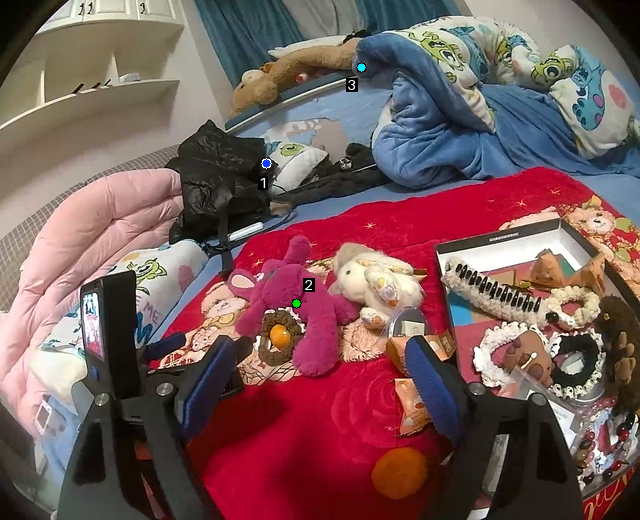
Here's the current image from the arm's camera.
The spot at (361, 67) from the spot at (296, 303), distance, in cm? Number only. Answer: 82.9
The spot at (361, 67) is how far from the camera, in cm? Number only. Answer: 62.5
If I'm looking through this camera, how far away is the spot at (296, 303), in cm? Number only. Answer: 30.6
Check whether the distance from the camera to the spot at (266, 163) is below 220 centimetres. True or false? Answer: True
